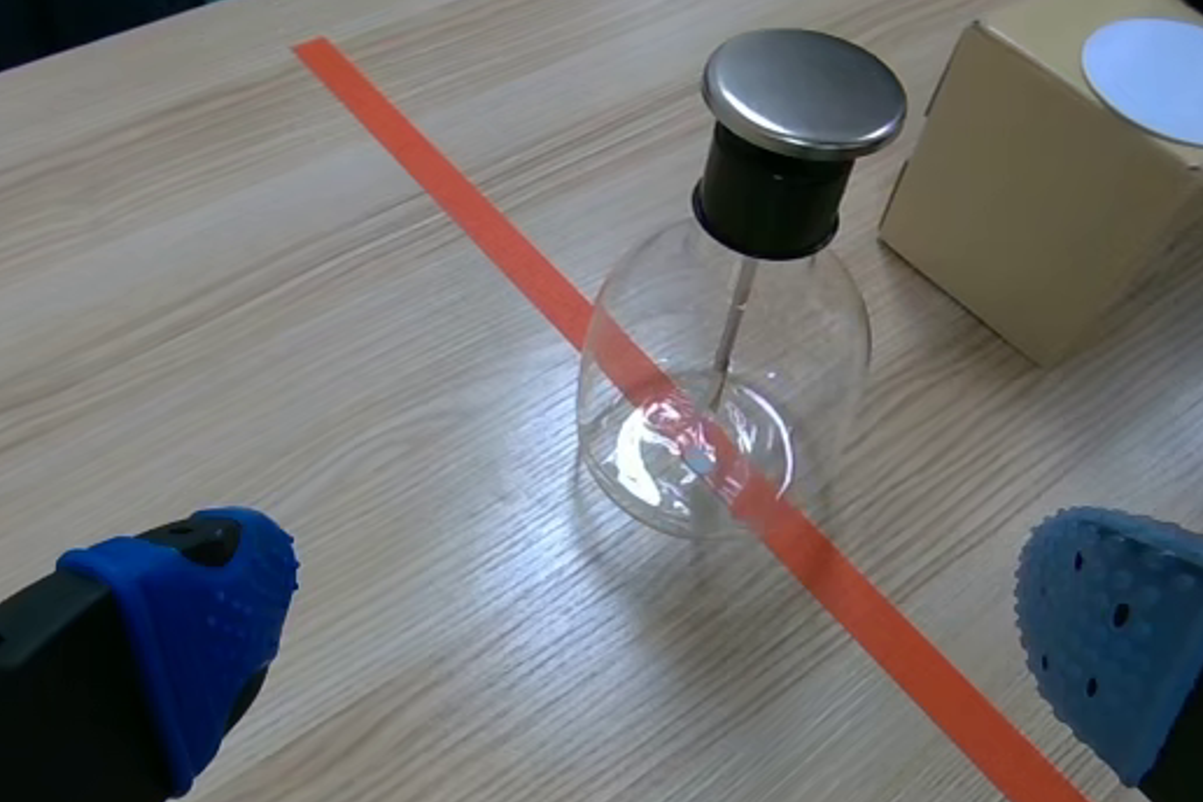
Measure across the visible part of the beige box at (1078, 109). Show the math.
True span ≈ 9.8 cm
Endpoints: (999, 9), (1172, 229)
Apparent span = sqrt((1172 - 999)^2 + (229 - 9)^2) = 280 px
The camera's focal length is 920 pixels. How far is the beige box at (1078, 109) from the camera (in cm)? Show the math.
Distance = focal length * true span / apparent span = 920 * 9.8 / 280 = 32.2 cm
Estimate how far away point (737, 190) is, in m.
0.230
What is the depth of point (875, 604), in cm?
31.7
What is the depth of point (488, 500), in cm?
33.1
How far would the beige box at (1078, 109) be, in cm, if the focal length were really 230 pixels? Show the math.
Distance = focal length * true span / apparent span = 230 * 9.8 / 280 = 8.1 cm
